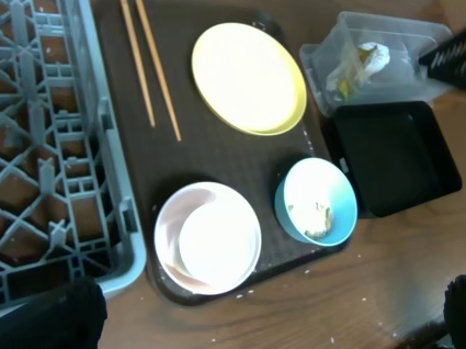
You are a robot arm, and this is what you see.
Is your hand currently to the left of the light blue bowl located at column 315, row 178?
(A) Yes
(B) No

A

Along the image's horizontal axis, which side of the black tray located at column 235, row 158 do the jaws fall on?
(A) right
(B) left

A

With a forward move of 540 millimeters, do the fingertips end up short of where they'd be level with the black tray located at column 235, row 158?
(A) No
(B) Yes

A

